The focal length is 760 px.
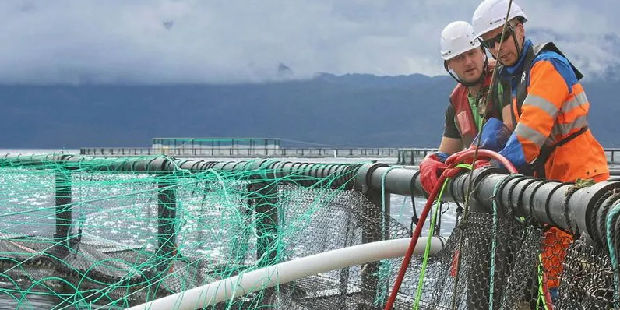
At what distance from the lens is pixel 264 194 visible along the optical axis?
528 cm

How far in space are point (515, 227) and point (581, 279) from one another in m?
0.64

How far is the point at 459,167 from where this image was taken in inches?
125

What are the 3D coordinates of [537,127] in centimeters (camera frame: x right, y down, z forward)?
(106, -13, 350)

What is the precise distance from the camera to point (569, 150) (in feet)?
12.4

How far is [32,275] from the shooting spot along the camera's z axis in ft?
24.5

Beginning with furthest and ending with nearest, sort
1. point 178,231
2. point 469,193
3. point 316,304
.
point 178,231 > point 316,304 > point 469,193

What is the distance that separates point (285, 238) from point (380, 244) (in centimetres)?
152

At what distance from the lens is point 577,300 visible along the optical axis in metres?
2.10

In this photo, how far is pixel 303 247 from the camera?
484cm

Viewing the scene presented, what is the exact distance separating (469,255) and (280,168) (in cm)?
250

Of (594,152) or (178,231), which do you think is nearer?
(594,152)

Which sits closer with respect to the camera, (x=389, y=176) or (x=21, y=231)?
(x=389, y=176)

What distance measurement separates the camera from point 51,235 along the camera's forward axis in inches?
328

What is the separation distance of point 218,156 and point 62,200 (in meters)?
59.4

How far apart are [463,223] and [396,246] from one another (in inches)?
17.4

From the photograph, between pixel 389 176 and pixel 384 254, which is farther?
pixel 389 176

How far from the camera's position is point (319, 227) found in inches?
185

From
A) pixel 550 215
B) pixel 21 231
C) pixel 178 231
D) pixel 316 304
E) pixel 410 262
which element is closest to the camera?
pixel 550 215

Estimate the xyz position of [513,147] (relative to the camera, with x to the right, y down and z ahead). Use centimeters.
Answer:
(96, -3, 355)

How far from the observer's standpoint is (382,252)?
3276 mm

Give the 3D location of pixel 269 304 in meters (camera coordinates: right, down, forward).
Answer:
(-0.25, 0.94, 4.79)

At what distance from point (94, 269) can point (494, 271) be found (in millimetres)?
4816
